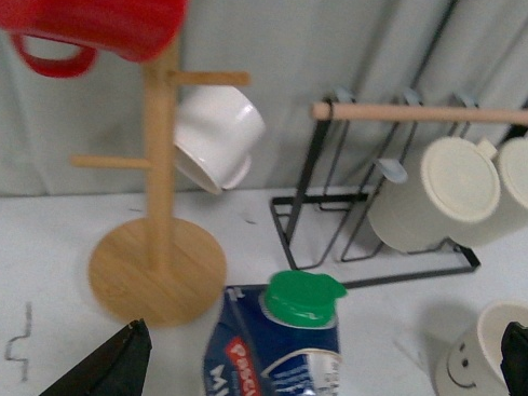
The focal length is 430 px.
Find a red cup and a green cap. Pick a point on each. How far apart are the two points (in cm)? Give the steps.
Red cup: at (125, 12), depth ≈ 18.7 cm
Green cap: at (301, 298), depth ≈ 17.8 cm
Gap across the image ≈ 14.5 cm
Depth gap = 18.7 − 17.8 = 0.9 cm
Straight-line distance = √(gap across the image² + depth gap²) = √(14.5² + 0.9²) = 14.5 cm
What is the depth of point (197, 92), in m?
0.328
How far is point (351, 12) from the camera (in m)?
0.358
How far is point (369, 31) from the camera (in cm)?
37.8
